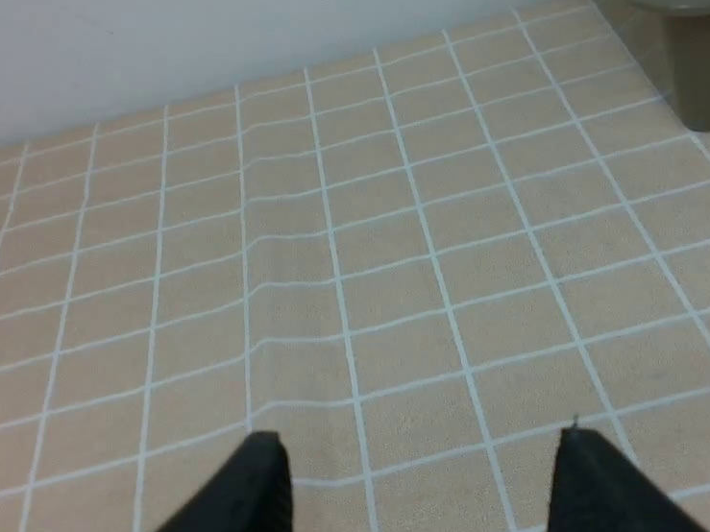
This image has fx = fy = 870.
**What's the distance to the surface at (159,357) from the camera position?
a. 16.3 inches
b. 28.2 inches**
a

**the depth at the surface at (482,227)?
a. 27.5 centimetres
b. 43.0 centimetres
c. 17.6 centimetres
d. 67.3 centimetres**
b

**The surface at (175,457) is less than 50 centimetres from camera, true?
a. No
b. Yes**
b

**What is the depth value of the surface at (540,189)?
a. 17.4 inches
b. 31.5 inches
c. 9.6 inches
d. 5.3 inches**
a

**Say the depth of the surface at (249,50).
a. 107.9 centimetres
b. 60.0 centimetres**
b

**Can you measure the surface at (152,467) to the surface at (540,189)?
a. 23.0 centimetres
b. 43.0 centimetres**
a

